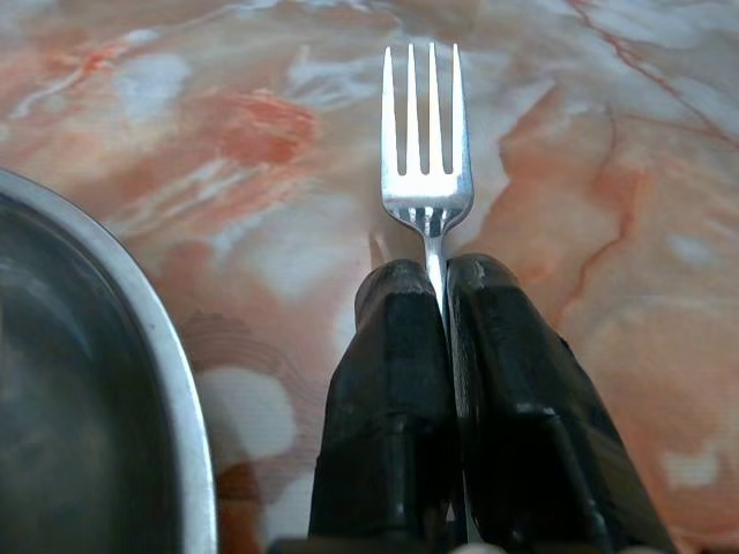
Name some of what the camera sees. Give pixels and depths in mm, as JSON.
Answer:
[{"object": "silver metal fork", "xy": [427, 191], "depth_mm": 127}]

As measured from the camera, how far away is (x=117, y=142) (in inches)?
6.10

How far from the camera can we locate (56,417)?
0.096m

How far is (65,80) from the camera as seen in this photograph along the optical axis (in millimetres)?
174

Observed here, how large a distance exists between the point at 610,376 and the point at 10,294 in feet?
0.468

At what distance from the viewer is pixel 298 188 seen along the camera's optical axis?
14.7 cm

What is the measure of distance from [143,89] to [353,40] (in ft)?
0.294

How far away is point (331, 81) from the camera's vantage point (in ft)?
0.604

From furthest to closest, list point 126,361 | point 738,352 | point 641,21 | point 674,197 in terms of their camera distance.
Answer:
point 641,21 → point 674,197 → point 738,352 → point 126,361

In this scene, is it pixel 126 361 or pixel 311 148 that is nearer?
pixel 126 361

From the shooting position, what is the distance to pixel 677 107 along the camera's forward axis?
0.190 metres

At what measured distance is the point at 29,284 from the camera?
0.343ft

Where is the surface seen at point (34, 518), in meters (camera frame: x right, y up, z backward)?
(-0.063, -0.046, -0.088)

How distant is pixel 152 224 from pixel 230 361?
52 mm

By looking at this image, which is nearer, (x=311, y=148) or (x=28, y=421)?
(x=28, y=421)

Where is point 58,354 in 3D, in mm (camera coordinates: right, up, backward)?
(-68, -17, -101)

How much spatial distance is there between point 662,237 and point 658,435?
6.6 centimetres

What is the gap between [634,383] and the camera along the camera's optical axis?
114 mm
